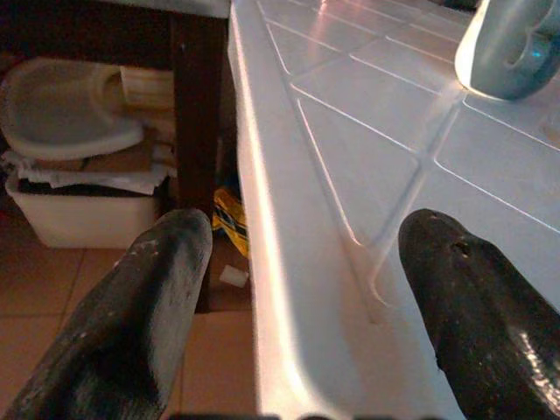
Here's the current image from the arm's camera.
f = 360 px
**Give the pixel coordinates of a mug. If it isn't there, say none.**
<515, 44>

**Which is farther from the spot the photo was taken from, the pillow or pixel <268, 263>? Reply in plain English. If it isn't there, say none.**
none

